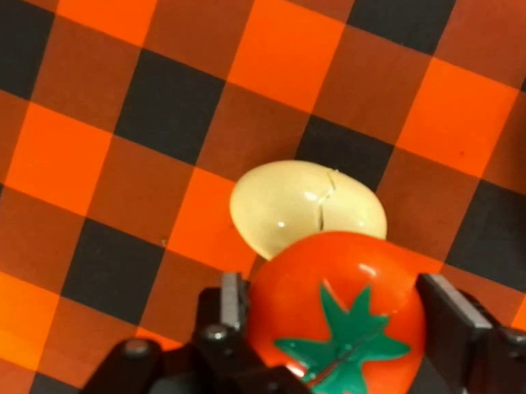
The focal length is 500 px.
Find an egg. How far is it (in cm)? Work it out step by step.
Location: (294, 200)
Endpoints: (231, 217), (373, 192)
Size in pixels = √((373 - 231)² + (217 - 192)²) = 144 px
Actual size ≈ 5.7 cm
Distance from the camera = focal length × actual size / size in pixels = 500 × 5.7 / 144 = 19.8 cm
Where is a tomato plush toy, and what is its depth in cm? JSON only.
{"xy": [336, 326], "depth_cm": 14.4}
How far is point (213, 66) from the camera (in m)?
0.22
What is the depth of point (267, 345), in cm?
14.9
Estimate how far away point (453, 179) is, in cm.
22.1
